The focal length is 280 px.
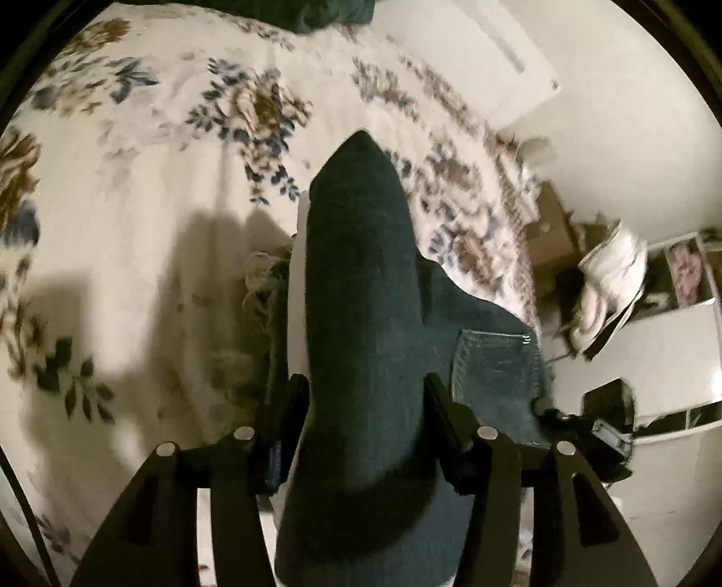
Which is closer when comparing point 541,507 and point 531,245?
point 541,507

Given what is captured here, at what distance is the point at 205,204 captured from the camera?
20.9 centimetres

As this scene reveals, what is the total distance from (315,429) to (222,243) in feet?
0.629

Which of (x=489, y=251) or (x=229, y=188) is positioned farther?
(x=489, y=251)

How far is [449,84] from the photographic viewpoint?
83.5 centimetres

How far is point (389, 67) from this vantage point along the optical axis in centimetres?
53.7

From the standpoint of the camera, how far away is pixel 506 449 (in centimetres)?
6.6

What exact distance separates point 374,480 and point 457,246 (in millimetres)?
461

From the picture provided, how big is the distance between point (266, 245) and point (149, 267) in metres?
0.111

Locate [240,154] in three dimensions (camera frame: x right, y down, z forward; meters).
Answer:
(-0.130, -0.159, 0.239)

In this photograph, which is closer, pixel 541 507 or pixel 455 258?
pixel 541 507

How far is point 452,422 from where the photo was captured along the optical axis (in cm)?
8.4

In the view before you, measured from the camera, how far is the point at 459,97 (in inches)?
34.92

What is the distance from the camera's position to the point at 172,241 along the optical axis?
18.5 cm

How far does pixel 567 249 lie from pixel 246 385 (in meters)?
1.797

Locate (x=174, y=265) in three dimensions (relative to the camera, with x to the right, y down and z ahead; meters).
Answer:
(-0.154, -0.033, 0.184)

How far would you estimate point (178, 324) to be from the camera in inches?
7.05

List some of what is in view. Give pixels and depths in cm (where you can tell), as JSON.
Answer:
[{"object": "pants", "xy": [356, 325], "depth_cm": 9.9}, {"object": "stitched back pocket", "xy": [496, 366]}]
